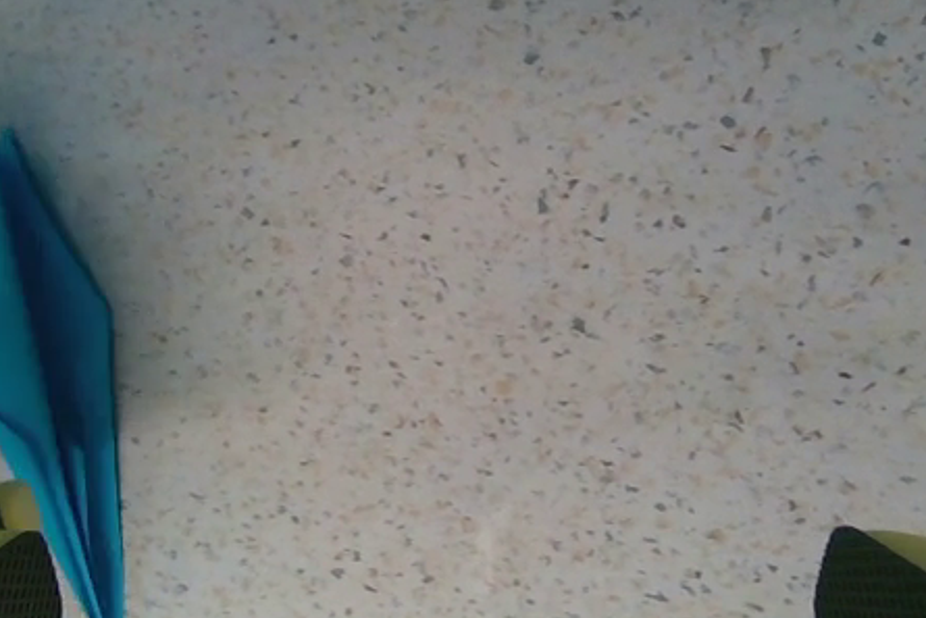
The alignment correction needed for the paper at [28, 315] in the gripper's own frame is 152 mm left and 78 mm down.
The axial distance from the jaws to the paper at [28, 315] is 197 mm.
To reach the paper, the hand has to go left.
